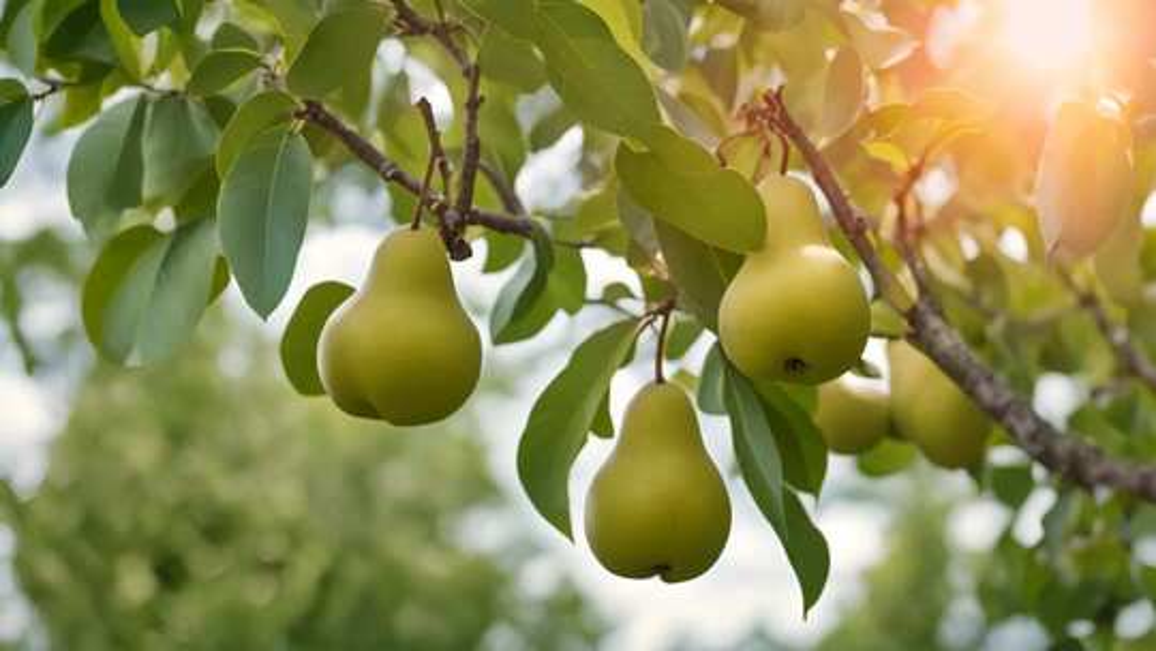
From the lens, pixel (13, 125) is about 1.24 metres away.
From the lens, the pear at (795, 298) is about 1.11 metres away.
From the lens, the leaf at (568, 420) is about 1.24 metres away.
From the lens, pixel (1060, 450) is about 1.48 metres away.
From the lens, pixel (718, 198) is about 1.13 metres away.
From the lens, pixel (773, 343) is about 1.11 metres away.
